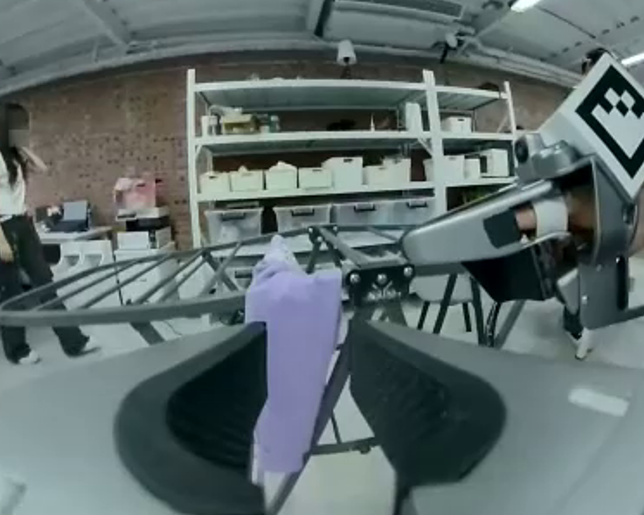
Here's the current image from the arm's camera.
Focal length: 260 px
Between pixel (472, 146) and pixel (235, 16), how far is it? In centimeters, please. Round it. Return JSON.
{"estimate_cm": 285}
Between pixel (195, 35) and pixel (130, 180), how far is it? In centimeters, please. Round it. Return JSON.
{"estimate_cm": 167}
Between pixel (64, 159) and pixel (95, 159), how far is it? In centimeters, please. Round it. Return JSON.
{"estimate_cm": 43}
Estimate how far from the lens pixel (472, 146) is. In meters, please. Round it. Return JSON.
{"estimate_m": 2.41}
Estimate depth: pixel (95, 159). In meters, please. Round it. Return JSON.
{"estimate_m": 2.00}
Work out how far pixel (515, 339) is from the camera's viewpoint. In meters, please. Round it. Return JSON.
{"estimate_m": 1.54}
